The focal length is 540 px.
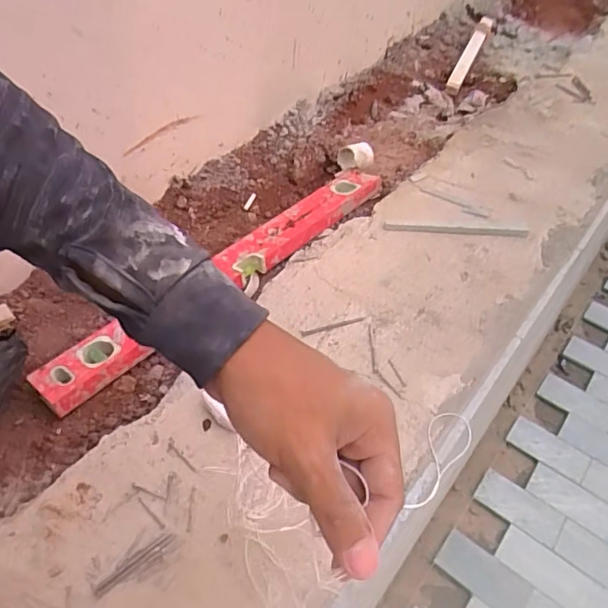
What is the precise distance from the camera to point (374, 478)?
0.846 ft

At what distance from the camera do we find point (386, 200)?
0.816 metres

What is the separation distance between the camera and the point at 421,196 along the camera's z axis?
0.821 metres

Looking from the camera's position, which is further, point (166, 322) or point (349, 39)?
point (349, 39)

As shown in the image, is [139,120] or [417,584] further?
[417,584]

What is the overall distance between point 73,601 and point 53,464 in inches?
5.68

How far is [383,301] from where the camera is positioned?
0.673 m

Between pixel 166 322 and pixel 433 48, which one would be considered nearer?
pixel 166 322

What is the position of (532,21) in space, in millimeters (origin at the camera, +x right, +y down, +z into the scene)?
(565, -697, 1328)

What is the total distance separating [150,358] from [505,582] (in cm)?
101.8

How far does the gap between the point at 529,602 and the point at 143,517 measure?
1046mm

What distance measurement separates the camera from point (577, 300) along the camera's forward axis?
73.63 inches

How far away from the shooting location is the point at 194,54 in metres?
0.721

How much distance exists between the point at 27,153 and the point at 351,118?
850mm

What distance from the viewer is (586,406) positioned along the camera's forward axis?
1.552 metres

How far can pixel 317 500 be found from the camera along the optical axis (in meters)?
0.242

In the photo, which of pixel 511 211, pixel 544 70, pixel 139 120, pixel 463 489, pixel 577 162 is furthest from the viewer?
pixel 463 489

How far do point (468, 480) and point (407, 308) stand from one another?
88.6cm

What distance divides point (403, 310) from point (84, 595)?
43.7 cm

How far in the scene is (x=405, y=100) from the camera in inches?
41.93

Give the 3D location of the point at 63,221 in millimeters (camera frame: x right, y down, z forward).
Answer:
(-108, -37, 240)

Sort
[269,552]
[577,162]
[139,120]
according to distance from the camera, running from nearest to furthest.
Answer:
[269,552] → [139,120] → [577,162]

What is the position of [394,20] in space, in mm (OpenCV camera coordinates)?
(181, -571, 1077)
